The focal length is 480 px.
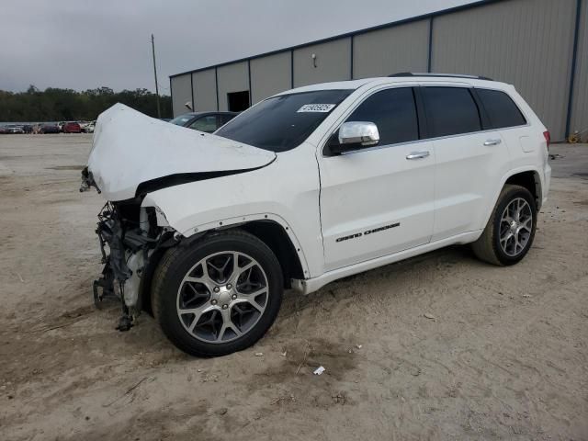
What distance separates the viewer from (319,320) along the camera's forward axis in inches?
149

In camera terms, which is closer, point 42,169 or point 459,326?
point 459,326

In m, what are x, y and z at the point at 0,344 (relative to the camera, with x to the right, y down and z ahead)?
(-2.10, 0.89, 3.45)

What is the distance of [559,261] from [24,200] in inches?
358

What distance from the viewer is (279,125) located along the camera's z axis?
389 centimetres

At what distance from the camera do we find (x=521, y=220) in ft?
16.4

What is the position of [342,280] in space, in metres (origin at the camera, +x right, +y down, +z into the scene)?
(0.46, 0.57, 4.58)

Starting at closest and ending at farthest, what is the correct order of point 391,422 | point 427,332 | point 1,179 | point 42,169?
1. point 391,422
2. point 427,332
3. point 1,179
4. point 42,169

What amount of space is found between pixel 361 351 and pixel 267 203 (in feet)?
3.93

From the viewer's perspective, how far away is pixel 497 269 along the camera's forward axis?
15.9ft

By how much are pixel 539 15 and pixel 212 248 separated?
2031 cm

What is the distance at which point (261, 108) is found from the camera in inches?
177

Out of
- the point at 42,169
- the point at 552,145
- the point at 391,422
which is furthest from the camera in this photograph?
the point at 552,145

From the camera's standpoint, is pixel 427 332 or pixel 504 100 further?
pixel 504 100

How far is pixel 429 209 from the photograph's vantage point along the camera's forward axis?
13.3 ft

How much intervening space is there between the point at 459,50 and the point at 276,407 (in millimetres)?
22034

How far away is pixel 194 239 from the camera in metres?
2.98

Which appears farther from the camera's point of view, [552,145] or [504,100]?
[552,145]

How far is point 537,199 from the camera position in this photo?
5.17 meters

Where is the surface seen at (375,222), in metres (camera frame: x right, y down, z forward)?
(0.62, 0.02, 3.69)

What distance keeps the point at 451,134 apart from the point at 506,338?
182cm

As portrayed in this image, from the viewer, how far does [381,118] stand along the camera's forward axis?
3871 millimetres

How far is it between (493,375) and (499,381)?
0.07m
